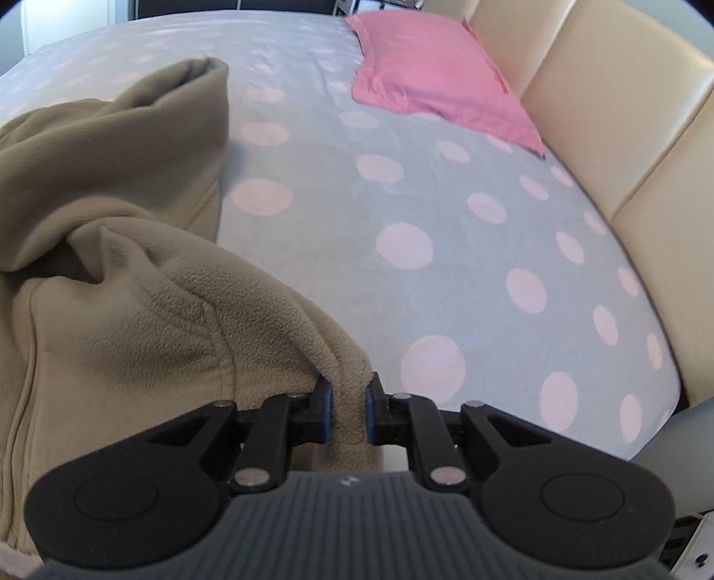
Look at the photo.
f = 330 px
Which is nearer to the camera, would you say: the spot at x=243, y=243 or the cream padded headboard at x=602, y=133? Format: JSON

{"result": "spot at x=243, y=243"}

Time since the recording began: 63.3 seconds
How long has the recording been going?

The recording has been going for 63.3 seconds.

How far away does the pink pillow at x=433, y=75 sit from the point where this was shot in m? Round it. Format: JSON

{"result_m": 0.60}

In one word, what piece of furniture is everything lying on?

Bed

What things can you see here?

I can see a fleece garment, a pink pillow, a polka-dot sheet on a bed, a cream padded headboard and a black gripper.

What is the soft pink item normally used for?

Resting your head

